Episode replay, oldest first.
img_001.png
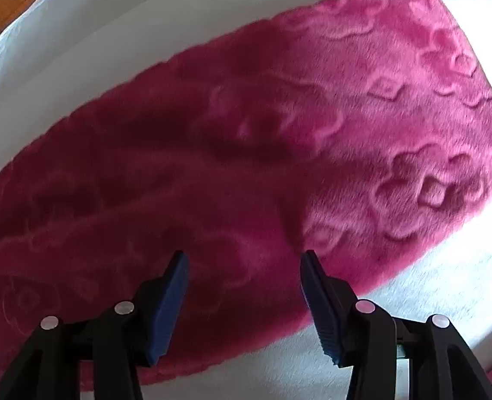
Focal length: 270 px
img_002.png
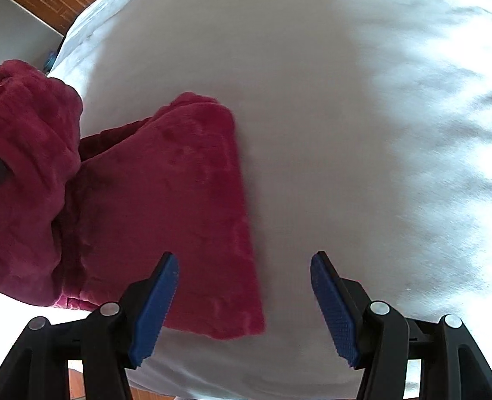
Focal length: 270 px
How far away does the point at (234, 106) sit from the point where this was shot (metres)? 0.283 meters, roughly.
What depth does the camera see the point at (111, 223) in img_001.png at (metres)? About 0.143 meters from the camera.
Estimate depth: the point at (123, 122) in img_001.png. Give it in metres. 0.153 meters or so.
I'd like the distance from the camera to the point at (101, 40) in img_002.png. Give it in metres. Close to 0.447 meters.
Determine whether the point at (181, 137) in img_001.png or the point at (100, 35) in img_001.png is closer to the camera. The closer one is the point at (181, 137) in img_001.png.
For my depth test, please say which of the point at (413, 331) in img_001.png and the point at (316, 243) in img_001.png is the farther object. It would be the point at (316, 243) in img_001.png.
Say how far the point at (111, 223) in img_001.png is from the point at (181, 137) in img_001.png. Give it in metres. About 0.066 meters, straight-line.
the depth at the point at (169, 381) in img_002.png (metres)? Its depth is about 0.257 meters.
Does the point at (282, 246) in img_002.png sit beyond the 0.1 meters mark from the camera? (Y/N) Y.
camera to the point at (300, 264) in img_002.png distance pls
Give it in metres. 0.223 meters.
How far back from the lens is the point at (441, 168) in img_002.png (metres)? Looks like 0.191 meters.
